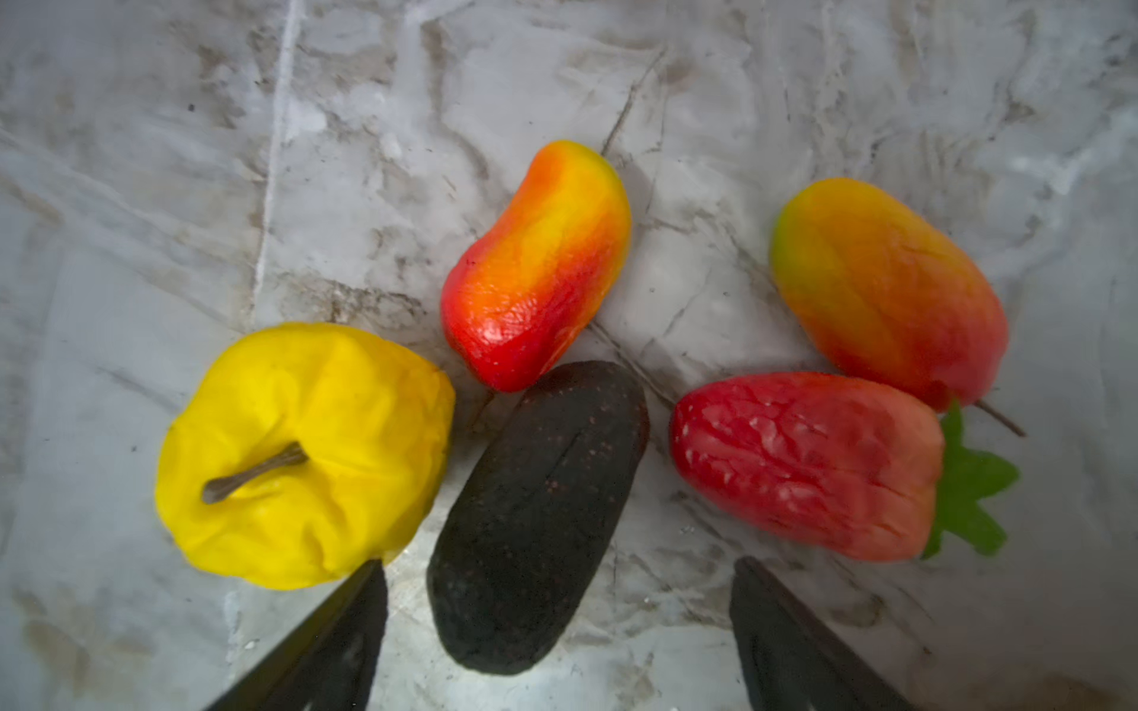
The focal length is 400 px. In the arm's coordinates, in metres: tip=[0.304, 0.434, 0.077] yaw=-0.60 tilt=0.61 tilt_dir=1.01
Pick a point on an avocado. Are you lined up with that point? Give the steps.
Avocado: at (535, 517)
Spot straight below the gripper: (555, 577)
Gap right in the picture ≈ -0.005 m
Gap up in the picture ≈ 0.012 m
Picture right, in the arm's axes = (cos(yaw), sin(yaw)) = (cos(-0.60), sin(-0.60)) = (0.825, -0.565)
Picture up, in the arm's axes = (-sin(yaw), cos(yaw)) = (0.565, 0.825)
Move = gap right × picture right + gap up × picture up = -0.005 × (0.825, -0.565) + 0.012 × (0.565, 0.825) = (0.003, 0.013) m
Target = tip + move = (0.304, 0.434) + (0.003, 0.013) = (0.307, 0.447) m
Length of the move = √(0.003² + 0.013²) = 0.013 m
Lined up (within 0.02 m)? 0.013 < 0.02, so yes
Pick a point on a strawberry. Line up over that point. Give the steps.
Strawberry: at (801, 464)
Spot straight below the gripper: (555, 577)
Gap right in the picture ≈ 0.068 m
Gap up in the picture ≈ 0.022 m
Picture right, in the arm's axes = (cos(yaw), sin(yaw)) = (cos(-0.60), sin(-0.60)) = (0.825, -0.565)
Picture up, in the arm's axes = (-sin(yaw), cos(yaw)) = (0.565, 0.825)
Move = gap right × picture right + gap up × picture up = 0.068 × (0.825, -0.565) + 0.022 × (0.565, 0.825) = (0.069, -0.020) m
Target = tip + move = (0.304, 0.434) + (0.069, -0.020) = (0.373, 0.414) m
Length of the move = √(0.069² + (-0.020)²) = 0.072 m
Lined up to begin with (within 0.02 m)? 0.072 ≥ 0.02, so no
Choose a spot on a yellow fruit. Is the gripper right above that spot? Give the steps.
Yellow fruit: at (301, 455)
Spot straight below the gripper: (555, 577)
Gap right in the picture ≈ -0.061 m
Gap up in the picture ≈ 0.027 m
Picture right, in the arm's axes = (cos(yaw), sin(yaw)) = (cos(-0.60), sin(-0.60)) = (0.825, -0.565)
Picture up, in the arm's axes = (-sin(yaw), cos(yaw)) = (0.565, 0.825)
Move = gap right × picture right + gap up × picture up = -0.061 × (0.825, -0.565) + 0.027 × (0.565, 0.825) = (-0.035, 0.057) m
Target = tip + move = (0.304, 0.434) + (-0.035, 0.057) = (0.269, 0.491) m
Length of the move = √((-0.035)² + 0.057²) = 0.067 m
Lined up (within 0.02 m)? 0.067 ≥ 0.02, so no
